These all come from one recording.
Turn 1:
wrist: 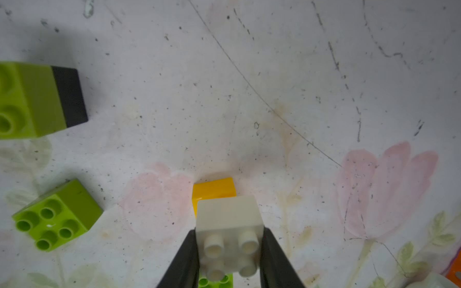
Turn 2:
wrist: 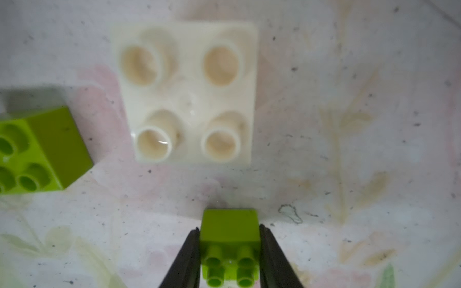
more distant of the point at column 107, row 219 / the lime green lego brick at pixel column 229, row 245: The point at column 107, row 219.
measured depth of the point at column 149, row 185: 99 mm.
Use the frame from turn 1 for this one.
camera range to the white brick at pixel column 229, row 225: 85 mm.
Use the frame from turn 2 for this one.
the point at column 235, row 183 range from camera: 98 mm.
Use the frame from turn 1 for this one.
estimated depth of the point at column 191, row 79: 118 mm.
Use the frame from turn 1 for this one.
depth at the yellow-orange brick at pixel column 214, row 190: 130 mm.
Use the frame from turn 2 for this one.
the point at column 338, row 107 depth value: 82 mm.
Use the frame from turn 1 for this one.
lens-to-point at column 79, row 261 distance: 143 mm.
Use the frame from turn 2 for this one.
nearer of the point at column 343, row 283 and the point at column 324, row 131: The point at column 324, row 131.
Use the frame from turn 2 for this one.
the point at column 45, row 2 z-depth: 65 mm.
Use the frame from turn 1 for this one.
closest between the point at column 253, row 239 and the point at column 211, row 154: The point at column 253, row 239.
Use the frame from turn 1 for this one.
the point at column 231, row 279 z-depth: 146 mm.
